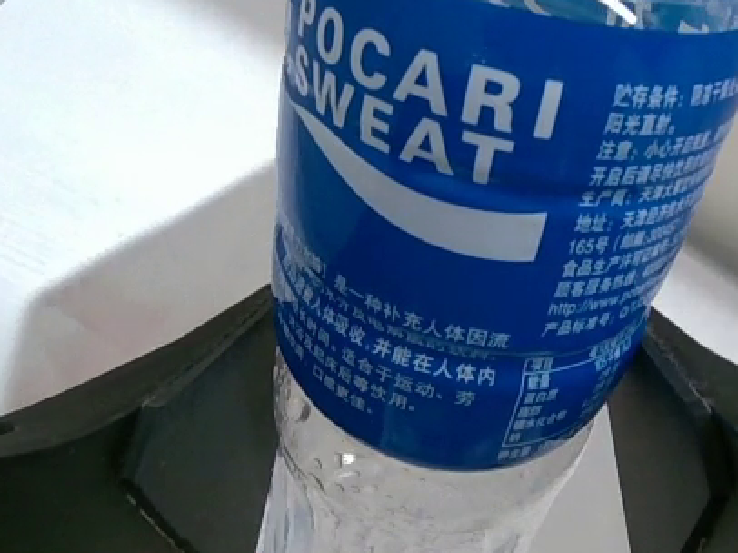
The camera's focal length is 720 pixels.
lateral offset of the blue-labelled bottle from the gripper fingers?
1.1 centimetres to the right.

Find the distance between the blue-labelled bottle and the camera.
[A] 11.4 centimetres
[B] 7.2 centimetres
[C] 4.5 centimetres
B

